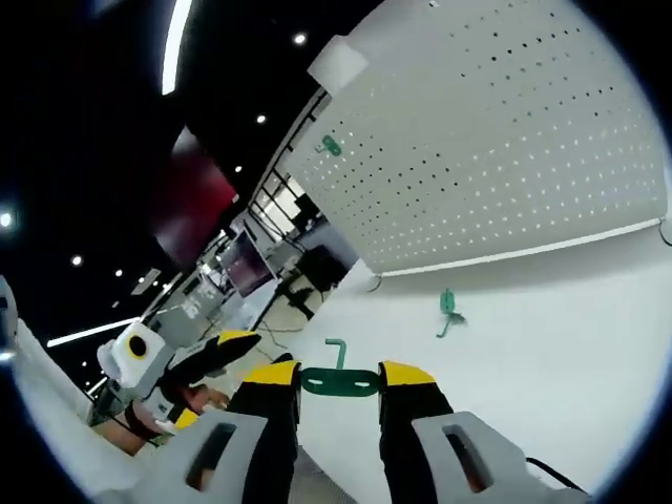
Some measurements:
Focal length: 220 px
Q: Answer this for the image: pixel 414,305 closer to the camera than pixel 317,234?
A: yes
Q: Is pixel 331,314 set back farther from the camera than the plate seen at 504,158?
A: yes
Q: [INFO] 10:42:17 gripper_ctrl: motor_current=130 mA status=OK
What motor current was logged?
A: The logged motor current was 130 mA.
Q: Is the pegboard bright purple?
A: No, it's white or light grey.
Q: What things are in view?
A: A white pegboard, green hooks, a white table, gripper jaws with yellow tips, a second gripper, a screen and ceiling lights are in view.
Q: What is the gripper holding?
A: A green hook piece.
